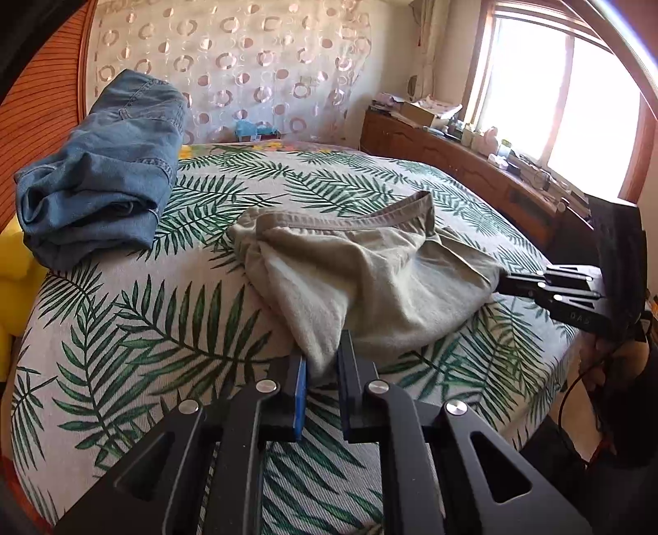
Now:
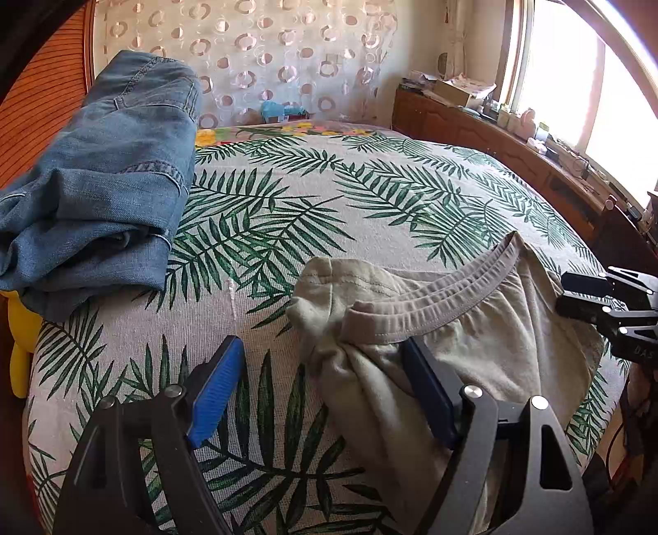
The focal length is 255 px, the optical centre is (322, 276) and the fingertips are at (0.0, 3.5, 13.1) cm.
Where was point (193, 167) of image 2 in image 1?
[176, 171]
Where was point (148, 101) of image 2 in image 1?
[148, 116]
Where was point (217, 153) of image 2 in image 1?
[195, 163]
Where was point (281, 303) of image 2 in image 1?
[233, 255]
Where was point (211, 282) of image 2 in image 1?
[186, 244]
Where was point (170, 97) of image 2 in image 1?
[164, 114]
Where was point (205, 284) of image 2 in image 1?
[181, 245]
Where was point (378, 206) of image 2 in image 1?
[314, 200]
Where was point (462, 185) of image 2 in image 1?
[396, 188]
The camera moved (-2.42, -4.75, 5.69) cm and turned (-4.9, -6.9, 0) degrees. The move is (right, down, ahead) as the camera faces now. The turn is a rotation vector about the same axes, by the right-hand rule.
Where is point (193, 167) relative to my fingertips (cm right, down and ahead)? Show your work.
Match in image 1: (176, 171)
Lens distortion: too large to triangulate
Depth by eye ≈ 20.7 cm
Right of the camera ≈ -12.5 cm
Down from the camera ≈ -10.6 cm
Offset = (right, down, depth) - fingertips = (-12.5, -10.6, 20.7) - (0.0, 3.5, 13.1) = (-12.5, -14.1, 7.6) cm
Would closing now pinch that exact spot? no
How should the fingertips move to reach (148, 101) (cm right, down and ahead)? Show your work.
Match in image 1: (148, 116)
Lens distortion: too large to triangulate
Depth by eye ≈ 13.6 cm
Right of the camera ≈ -14.6 cm
Down from the camera ≈ -14.7 cm
Offset = (right, down, depth) - fingertips = (-14.6, -14.7, 13.6) - (0.0, 3.5, 13.1) = (-14.6, -18.2, 0.5) cm
Would closing now pinch that exact spot? no
